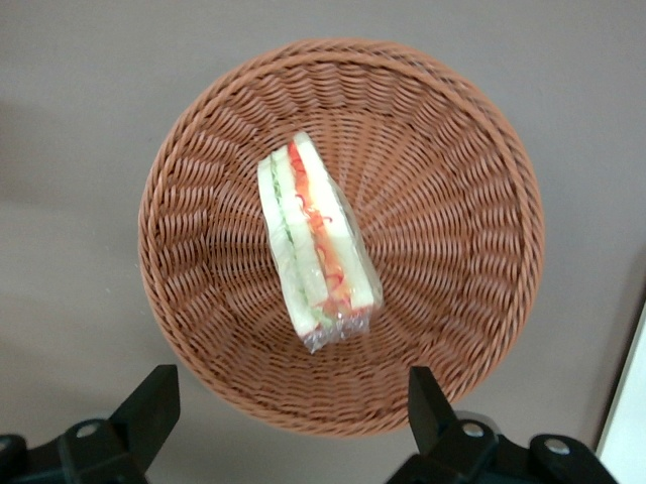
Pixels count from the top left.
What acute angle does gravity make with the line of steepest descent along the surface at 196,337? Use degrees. 30
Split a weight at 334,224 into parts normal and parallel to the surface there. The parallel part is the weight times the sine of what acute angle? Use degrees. 42
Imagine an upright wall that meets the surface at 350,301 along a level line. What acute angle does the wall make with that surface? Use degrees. 70
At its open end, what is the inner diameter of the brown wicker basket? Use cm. 27
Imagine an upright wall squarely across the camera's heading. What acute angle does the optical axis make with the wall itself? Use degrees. 9
